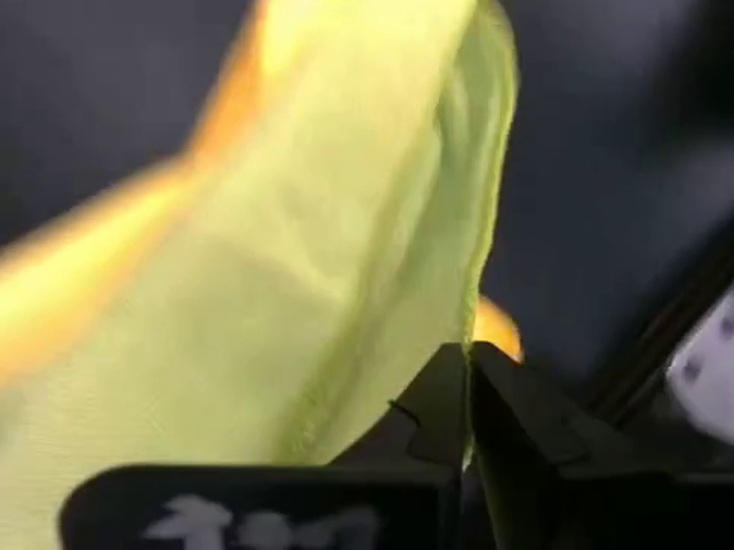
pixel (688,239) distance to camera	24.5 cm.
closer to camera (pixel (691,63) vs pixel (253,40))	Pixel (253,40).
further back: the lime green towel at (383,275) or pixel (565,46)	Pixel (565,46).
